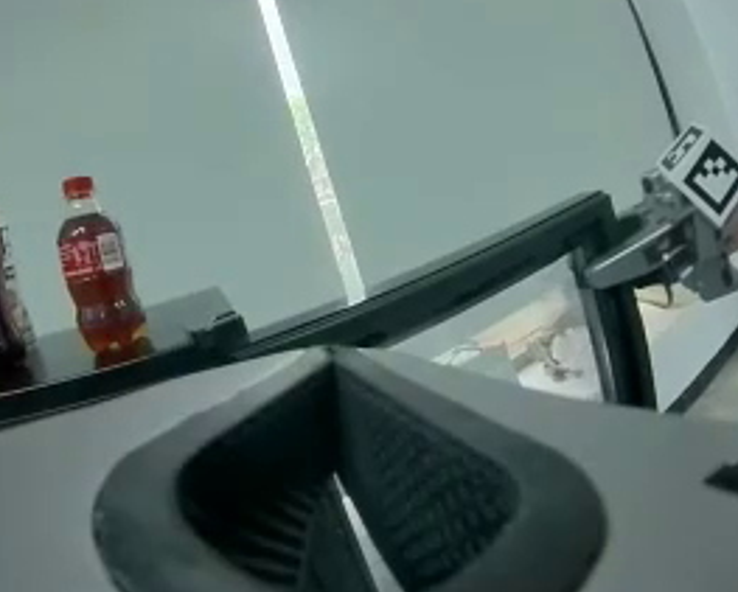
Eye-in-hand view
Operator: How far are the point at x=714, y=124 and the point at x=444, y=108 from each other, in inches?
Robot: 55 in.
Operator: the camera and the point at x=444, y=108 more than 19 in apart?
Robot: Yes.
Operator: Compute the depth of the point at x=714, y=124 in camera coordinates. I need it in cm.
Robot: 157 cm.
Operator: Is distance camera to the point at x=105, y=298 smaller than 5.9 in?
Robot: No.
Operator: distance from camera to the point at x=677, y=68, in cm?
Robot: 156 cm.
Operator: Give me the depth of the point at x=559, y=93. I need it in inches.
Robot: 54 in.
